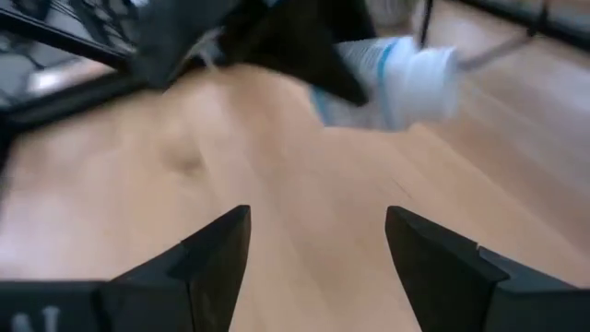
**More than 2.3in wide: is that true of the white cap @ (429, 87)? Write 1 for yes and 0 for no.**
0

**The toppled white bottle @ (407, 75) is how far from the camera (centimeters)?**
Approximately 15.3cm.

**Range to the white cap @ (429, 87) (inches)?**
Around 5.9in.

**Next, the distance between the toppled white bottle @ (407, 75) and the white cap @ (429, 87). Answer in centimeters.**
My estimate is 1.3cm.

